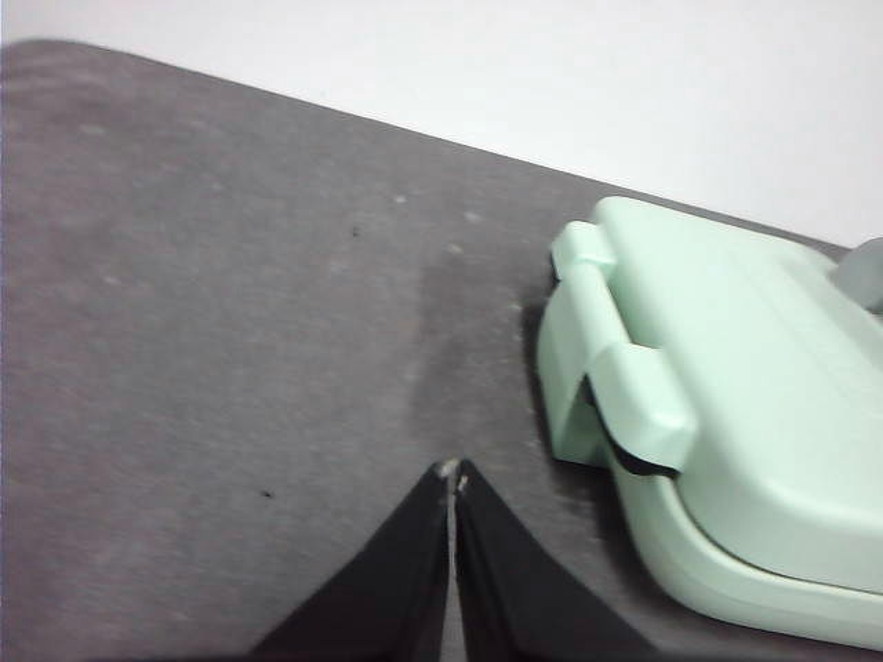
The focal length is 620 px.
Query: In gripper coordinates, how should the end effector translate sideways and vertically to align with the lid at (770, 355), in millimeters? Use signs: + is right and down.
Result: (+132, +31)
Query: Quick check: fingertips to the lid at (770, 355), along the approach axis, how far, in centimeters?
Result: 13.9
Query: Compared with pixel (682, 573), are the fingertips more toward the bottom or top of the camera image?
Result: top
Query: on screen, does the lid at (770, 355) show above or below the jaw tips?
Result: above
